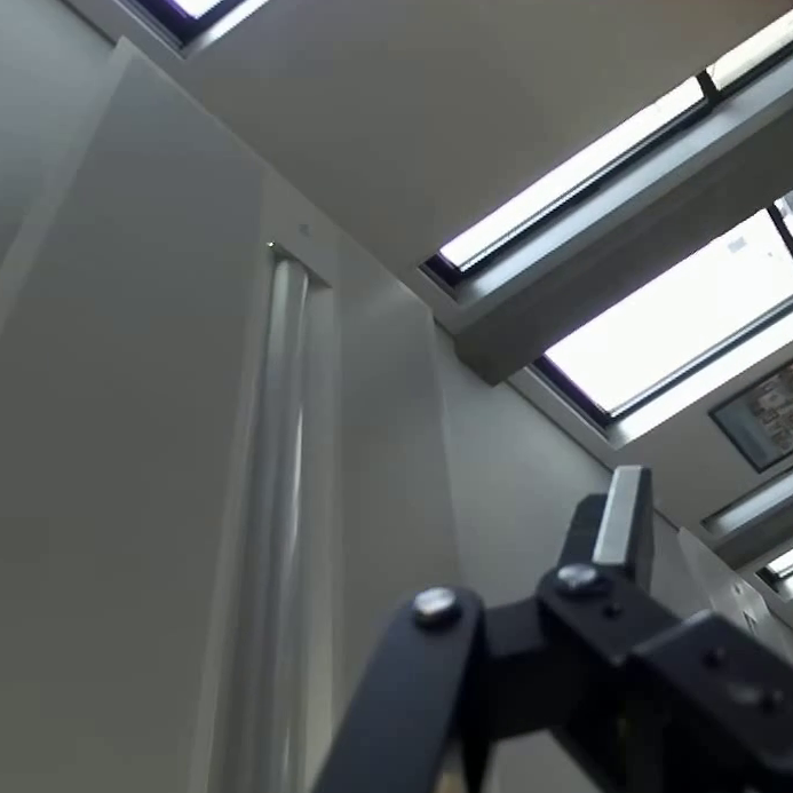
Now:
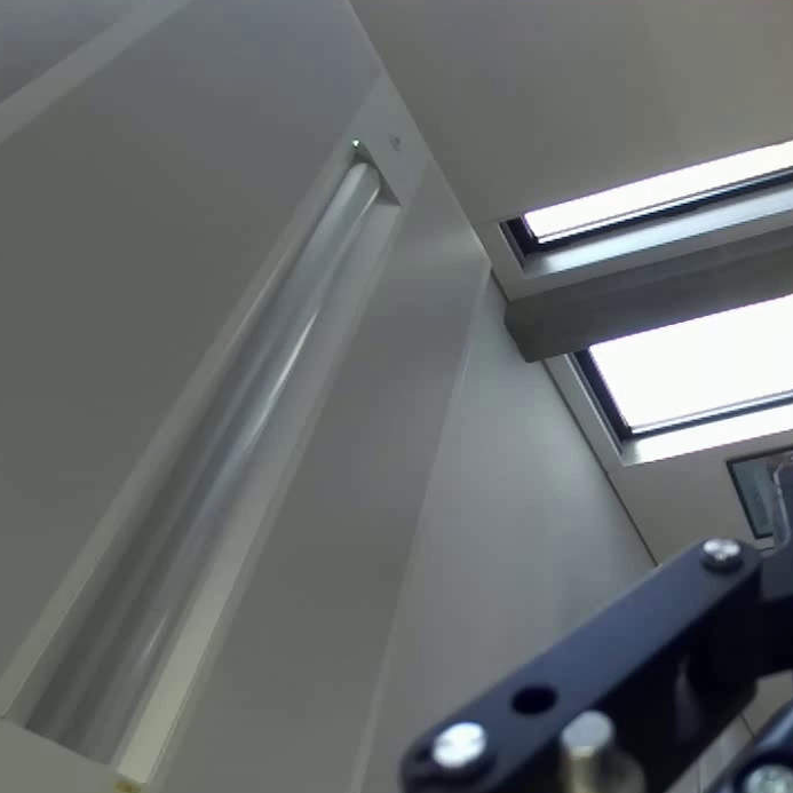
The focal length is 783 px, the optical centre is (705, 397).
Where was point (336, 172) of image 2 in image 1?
[265, 277]
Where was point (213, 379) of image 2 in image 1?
[241, 503]
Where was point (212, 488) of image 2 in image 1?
[279, 596]
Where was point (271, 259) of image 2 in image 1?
[244, 378]
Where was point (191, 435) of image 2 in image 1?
[243, 558]
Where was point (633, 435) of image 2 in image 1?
[613, 418]
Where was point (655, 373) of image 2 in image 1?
[613, 354]
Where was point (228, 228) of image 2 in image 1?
[197, 364]
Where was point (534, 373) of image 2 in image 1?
[503, 393]
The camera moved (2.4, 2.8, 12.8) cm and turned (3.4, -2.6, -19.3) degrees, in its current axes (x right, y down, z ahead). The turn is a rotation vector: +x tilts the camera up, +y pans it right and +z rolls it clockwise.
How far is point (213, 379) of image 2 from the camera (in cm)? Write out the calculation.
Match in image 1: (241, 503)
Lens distortion: small
With the camera's turn undone = (241, 503) rotated by (-3.4, 2.6, 19.3) degrees = (269, 396)
Parallax in x = 269 − 213 = 56 px
Pixels from centre = 269 − 705 = -436 px
Depth = (focal length × move right − pixels from centre × move ahead) ÷ parallax = (783 × 2.4 − (-436) × 12.8) ÷ 56 = (1879.2 − (-5580.8)) ÷ 56 = 7460 ÷ 56 = 133.2 cm
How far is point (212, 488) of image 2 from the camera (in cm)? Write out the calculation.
Match in image 1: (279, 596)
Lens distortion: small
With the camera's turn undone = (279, 596) rotated by (-3.4, 2.6, 19.3) degrees = (271, 494)
Parallax in x = 271 − 212 = 59 px
Pixels from centre = 271 − 705 = -434 px
Depth = (focal length × move right − pixels from centre × move ahead) ÷ parallax = (783 × 2.4 − (-434) × 12.8) ÷ 59 = (1879.2 − (-5555.2)) ÷ 59 = 7434.4 ÷ 59 = 126.0 cm
